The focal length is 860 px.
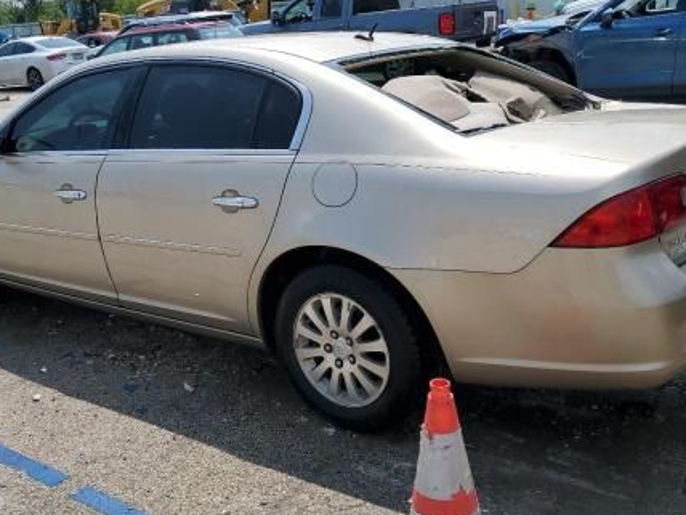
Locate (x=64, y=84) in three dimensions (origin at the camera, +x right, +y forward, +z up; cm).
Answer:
(-145, 441, 90)

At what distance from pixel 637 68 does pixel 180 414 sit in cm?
836

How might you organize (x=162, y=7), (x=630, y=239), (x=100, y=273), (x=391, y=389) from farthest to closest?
1. (x=162, y=7)
2. (x=100, y=273)
3. (x=391, y=389)
4. (x=630, y=239)

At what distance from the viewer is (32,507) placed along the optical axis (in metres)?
3.14

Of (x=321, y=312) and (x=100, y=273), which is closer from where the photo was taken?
(x=321, y=312)

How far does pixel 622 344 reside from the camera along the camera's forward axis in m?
2.81

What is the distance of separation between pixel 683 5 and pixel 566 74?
1.89 meters

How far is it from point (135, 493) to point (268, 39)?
2.15 m

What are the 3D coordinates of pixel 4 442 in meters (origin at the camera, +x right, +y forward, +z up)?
(-1.45, 3.64, -0.79)

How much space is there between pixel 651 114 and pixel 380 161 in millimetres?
1304

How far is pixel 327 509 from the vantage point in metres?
3.03

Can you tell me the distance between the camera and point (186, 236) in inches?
145

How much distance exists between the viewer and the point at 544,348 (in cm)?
292

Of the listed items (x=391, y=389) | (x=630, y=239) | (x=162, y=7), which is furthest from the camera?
(x=162, y=7)

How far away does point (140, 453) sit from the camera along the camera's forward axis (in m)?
3.48

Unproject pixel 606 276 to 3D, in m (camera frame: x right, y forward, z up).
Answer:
(0.83, 2.75, -0.06)

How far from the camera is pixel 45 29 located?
43.2 meters

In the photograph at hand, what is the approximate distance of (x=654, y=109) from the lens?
151 inches

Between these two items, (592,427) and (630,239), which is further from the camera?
(592,427)

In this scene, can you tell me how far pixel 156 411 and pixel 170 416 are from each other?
0.09 metres

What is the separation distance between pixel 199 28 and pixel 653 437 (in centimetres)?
1440

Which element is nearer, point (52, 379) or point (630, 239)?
point (630, 239)

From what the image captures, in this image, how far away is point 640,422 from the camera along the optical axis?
345 cm
